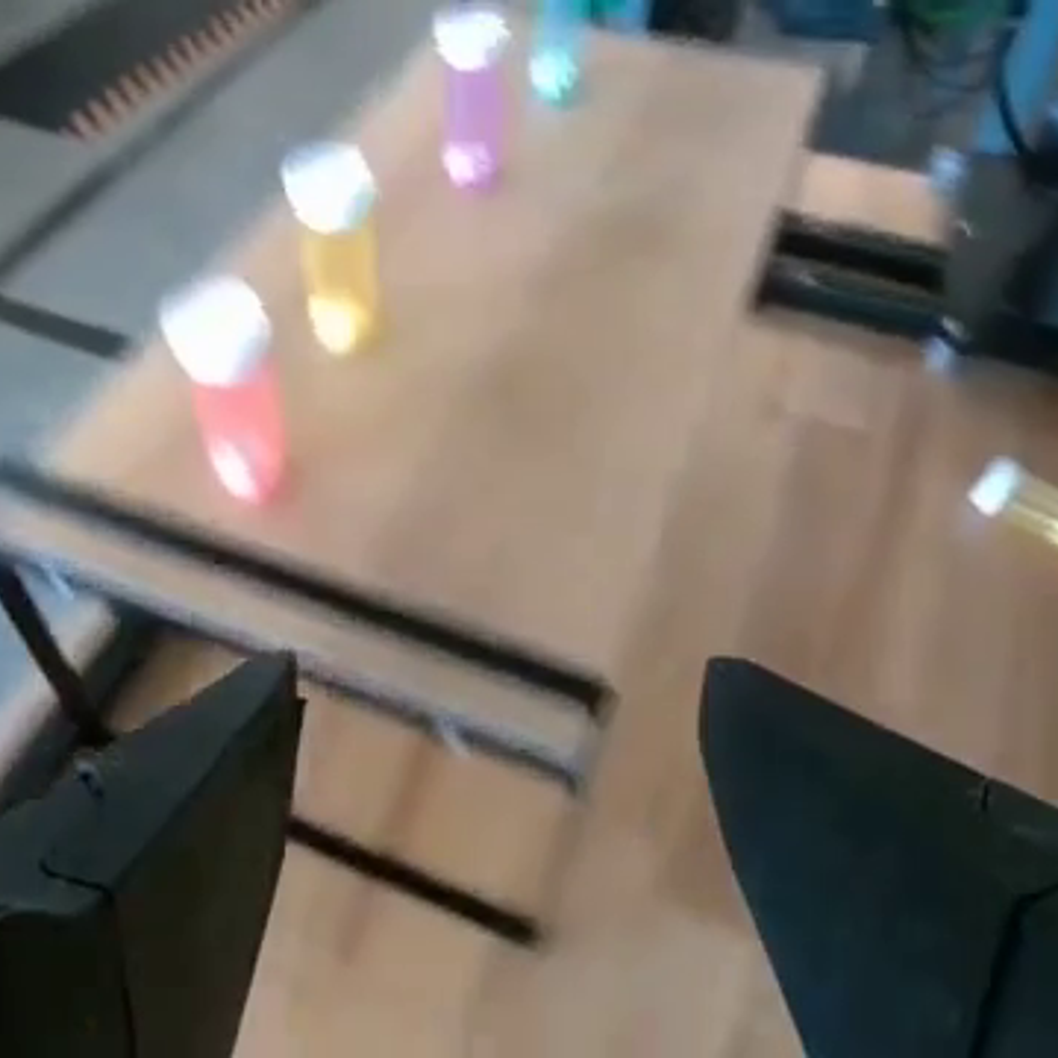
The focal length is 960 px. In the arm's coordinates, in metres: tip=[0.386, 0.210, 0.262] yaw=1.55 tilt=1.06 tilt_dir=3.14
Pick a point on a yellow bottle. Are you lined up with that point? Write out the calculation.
Yellow bottle: pixel (345, 251)
Where the gripper would land if it went straight down: below the image
Offset right in the image ≈ -0.042 m
Offset up in the image ≈ 0.219 m
Image right, in the arm's axes = (cos(yaw), sin(yaw)) = (cos(1.55), sin(1.55)) = (0.021, 1.000)
Image up, in the arm's axes = (-sin(yaw), cos(yaw)) = (-1.000, 0.021)
Move = offset right × image right + offset up × image up = -0.042 × (0.021, 1.000) + 0.219 × (-1.000, 0.021) = (-0.220, -0.037) m
Target = tip + move = (0.386, 0.210) + (-0.220, -0.037) = (0.166, 0.173) m
Length of the move = √((-0.220)² + (-0.037)²) = 0.223 m
Lined up (within 0.02 m)? 0.223 ≥ 0.02, so no
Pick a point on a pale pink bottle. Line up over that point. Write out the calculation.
Pale pink bottle: pixel (213, 321)
Where the gripper would land if it went straight down: below the image
Offset right in the image ≈ -0.071 m
Offset up in the image ≈ 0.156 m
Image right, in the arm's axes = (cos(yaw), sin(yaw)) = (cos(1.55), sin(1.55)) = (0.021, 1.000)
Image up, in the arm's axes = (-sin(yaw), cos(yaw)) = (-1.000, 0.021)
Move = offset right × image right + offset up × image up = -0.071 × (0.021, 1.000) + 0.156 × (-1.000, 0.021) = (-0.157, -0.068) m
Target = tip + move = (0.386, 0.210) + (-0.157, -0.068) = (0.229, 0.142) m
Length of the move = √((-0.157)² + (-0.068)²) = 0.171 m
Lined up already (within 0.02 m)? 0.171 ≥ 0.02, so no
